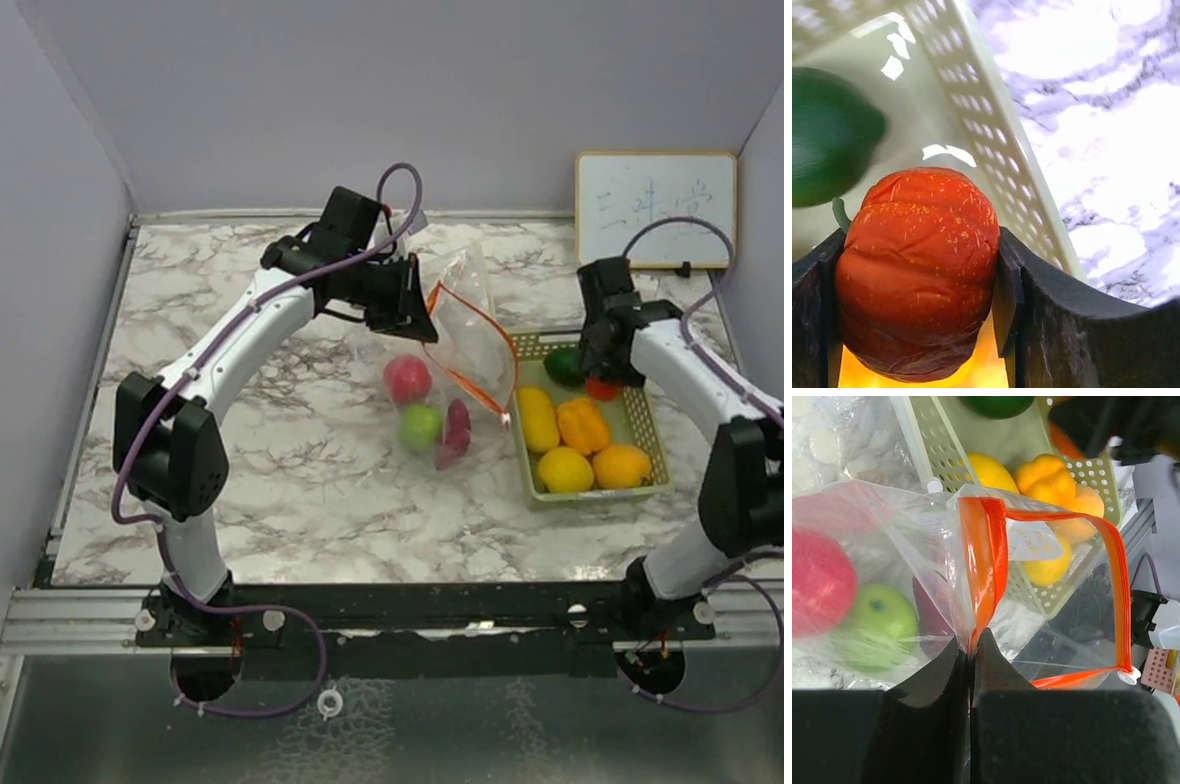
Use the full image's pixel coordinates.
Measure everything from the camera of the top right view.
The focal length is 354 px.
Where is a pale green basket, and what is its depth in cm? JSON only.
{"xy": [972, 81], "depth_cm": 16.1}
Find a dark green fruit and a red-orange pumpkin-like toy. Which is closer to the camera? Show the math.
Dark green fruit: pixel (794, 136), depth ≈ 15.7 cm
Red-orange pumpkin-like toy: pixel (916, 269), depth ≈ 10.1 cm
Comparison: 10.1 < 15.7
Closer: red-orange pumpkin-like toy
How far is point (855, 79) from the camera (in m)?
0.199
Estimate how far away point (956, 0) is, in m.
0.131
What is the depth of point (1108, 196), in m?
0.255
